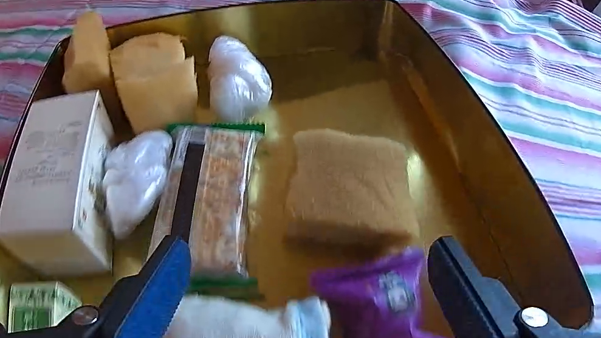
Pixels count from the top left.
Can you measure the yellow sponge located at (348,185) to the gold tray located at (348,65)? Roughly is fine. Write numbers in words.
One hundred fifty-one millimetres

I want to know how far the gold tray located at (348,65) is from the camera. Roughly is fine. Write numbers in words.
Three hundred two millimetres

the yellow sponge located at (348,185), width
Roughly is fine. Write numbers in words.
Fifty-eight millimetres

What distance is the yellow sponge located at (348,185) from the camera at? Roughly is fine. Write numbers in words.
One hundred seventy-seven millimetres

